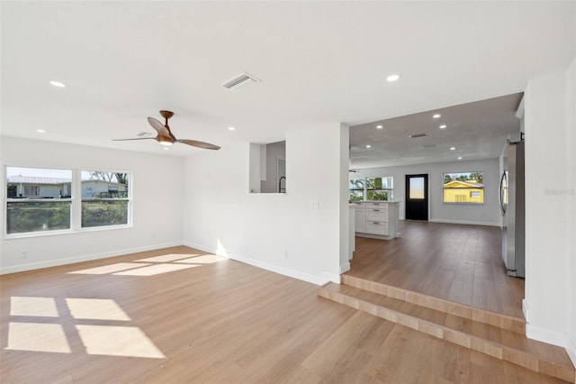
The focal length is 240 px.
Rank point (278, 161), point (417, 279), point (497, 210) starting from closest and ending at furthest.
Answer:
point (417, 279), point (278, 161), point (497, 210)

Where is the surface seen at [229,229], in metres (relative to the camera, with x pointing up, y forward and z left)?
(-0.85, 5.41, 1.31)

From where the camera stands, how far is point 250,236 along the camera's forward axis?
16.3ft

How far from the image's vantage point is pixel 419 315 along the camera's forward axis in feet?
8.70

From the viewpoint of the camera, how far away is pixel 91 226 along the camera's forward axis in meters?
5.42

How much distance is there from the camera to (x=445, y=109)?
11.7ft

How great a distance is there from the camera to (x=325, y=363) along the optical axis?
2.06 meters

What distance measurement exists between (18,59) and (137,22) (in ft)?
4.09

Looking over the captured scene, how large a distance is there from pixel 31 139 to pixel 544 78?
7.70 m

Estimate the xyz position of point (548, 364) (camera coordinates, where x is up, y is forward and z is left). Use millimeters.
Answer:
(-1385, 1921, -2093)

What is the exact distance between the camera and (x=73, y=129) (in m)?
3.94

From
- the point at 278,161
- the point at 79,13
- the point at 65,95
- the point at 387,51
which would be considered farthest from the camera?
the point at 278,161

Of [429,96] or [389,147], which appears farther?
[389,147]

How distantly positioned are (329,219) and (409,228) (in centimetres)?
555

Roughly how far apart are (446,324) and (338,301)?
1.21 m

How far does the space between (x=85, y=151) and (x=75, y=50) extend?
455 cm

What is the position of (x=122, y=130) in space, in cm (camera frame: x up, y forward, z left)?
(103, 400, 276)

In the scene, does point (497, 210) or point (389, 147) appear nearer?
point (389, 147)

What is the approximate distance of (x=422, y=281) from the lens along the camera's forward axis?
328cm

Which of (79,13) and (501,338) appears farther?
(501,338)

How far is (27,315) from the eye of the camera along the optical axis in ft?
9.45

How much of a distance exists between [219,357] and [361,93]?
2915 millimetres

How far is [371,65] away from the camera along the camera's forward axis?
1.98 m
